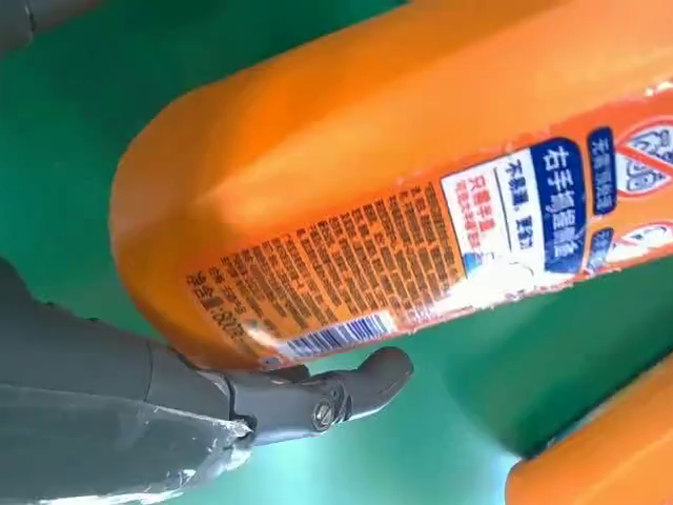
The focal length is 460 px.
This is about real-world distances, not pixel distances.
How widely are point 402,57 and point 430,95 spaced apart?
0.035 feet

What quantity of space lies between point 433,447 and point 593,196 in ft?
0.890

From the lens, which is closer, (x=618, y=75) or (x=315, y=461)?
(x=618, y=75)

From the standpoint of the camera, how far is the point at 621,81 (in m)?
0.084

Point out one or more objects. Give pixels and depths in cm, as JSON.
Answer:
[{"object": "orange bottle", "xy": [437, 147], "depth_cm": 9.0}]

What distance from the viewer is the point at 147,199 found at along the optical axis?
0.104m

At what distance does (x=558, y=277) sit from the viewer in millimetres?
114

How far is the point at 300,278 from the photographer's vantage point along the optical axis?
0.105m

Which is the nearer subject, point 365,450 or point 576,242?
point 576,242

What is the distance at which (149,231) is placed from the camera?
0.103 m

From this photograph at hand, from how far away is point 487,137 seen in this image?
0.089 m

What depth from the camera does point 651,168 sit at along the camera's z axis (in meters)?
0.093

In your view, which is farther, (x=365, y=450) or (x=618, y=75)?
(x=365, y=450)

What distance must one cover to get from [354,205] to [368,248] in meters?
0.011

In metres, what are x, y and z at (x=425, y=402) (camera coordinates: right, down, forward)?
(0.053, 0.090, 0.278)

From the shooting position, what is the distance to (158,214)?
0.102m

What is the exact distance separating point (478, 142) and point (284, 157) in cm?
3.8

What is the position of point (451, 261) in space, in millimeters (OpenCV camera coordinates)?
(26, 2, 105)
